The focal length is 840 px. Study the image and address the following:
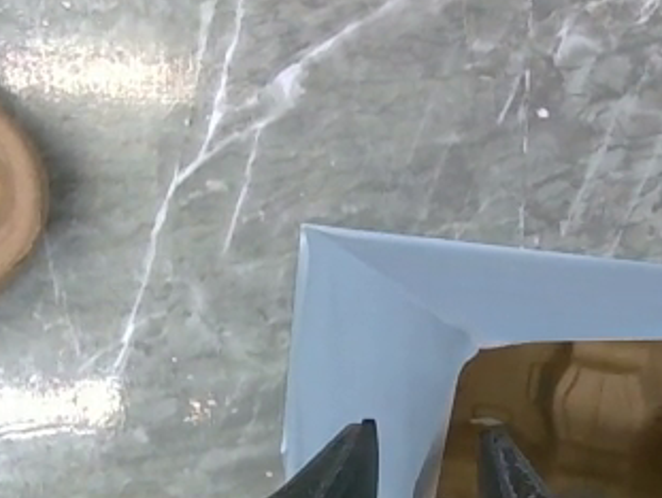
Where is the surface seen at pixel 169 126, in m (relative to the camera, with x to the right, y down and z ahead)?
(-0.068, -0.052, 0.383)

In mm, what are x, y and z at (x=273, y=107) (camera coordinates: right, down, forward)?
(-24, -62, 388)

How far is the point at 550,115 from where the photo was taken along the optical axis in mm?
404

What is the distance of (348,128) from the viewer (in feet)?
1.289

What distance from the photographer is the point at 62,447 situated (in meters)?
0.387

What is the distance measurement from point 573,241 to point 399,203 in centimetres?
9.2

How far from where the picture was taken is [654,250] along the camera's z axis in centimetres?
41.8

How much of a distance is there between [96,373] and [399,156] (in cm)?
16.8

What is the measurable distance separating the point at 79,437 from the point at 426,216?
0.188 m

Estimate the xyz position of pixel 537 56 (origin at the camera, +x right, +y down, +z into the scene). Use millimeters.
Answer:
(99, -92, 402)

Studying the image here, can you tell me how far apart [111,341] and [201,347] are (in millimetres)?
38

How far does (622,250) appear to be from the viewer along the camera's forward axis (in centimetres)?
41.5

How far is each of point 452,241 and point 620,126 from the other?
104mm

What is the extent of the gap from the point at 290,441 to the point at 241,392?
3.2 centimetres

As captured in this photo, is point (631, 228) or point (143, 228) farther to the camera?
point (631, 228)

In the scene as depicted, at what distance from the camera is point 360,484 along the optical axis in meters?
0.128

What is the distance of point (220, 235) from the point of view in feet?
1.276

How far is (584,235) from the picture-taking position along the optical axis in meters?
0.412

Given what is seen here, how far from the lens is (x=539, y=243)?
0.409 metres
